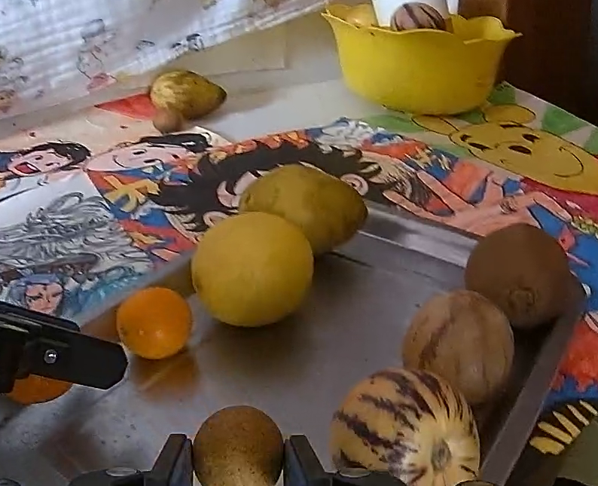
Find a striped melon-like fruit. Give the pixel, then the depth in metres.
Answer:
(405, 436), 0.155 metres

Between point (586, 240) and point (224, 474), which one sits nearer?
point (224, 474)

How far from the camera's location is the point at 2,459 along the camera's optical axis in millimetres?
195

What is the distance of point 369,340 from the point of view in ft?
0.89

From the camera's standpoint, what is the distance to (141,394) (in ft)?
0.77

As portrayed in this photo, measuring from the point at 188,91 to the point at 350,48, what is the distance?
17.2 centimetres

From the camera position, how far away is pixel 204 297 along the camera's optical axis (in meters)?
0.26

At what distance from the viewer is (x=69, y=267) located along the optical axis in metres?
0.32

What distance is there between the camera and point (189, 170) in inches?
17.70

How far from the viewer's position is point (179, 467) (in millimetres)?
110

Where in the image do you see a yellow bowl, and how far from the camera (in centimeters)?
(420, 67), 52.3 centimeters

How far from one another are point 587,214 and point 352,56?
0.31 m

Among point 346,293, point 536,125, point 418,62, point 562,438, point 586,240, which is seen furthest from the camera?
point 536,125

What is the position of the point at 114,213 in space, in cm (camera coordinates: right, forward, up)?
(-12.7, 37.6, 2.2)

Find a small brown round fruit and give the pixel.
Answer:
[237, 453]

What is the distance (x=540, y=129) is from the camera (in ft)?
1.86

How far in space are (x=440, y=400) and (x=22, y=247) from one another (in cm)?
28.9

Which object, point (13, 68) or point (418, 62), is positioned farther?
point (418, 62)

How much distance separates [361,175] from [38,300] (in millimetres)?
264

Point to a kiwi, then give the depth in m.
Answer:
[522, 274], 0.253 m

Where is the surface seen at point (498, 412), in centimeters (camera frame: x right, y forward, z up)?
(8.6, 22.0, -6.9)
